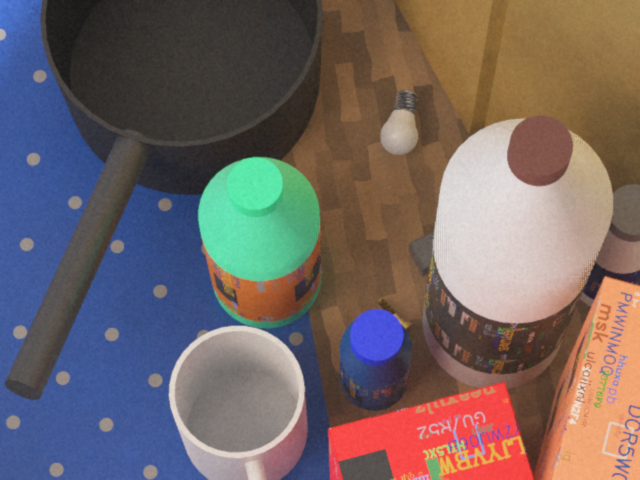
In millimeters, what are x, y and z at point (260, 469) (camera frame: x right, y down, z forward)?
(-34, 129, 1109)

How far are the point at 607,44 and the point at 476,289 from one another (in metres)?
0.144

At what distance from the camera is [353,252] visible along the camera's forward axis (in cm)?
123.5

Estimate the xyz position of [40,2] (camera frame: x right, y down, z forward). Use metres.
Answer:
(-0.183, -0.156, 1.292)

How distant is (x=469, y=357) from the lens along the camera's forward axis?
3.770ft

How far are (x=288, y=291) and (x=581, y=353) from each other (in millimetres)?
210

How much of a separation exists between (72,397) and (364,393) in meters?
0.185

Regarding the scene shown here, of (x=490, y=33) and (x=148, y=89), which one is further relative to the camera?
(x=148, y=89)

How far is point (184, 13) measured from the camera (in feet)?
4.207

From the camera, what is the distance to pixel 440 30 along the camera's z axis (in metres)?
1.203

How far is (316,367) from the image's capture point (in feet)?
3.985

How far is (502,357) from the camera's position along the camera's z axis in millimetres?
1131

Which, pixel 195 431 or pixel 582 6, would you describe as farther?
pixel 195 431

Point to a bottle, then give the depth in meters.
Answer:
(513,249), 0.972 meters

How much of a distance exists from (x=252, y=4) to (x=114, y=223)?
21.7cm

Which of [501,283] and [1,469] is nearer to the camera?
[501,283]

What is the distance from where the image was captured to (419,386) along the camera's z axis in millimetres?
1209

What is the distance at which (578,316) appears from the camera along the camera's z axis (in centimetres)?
122.1
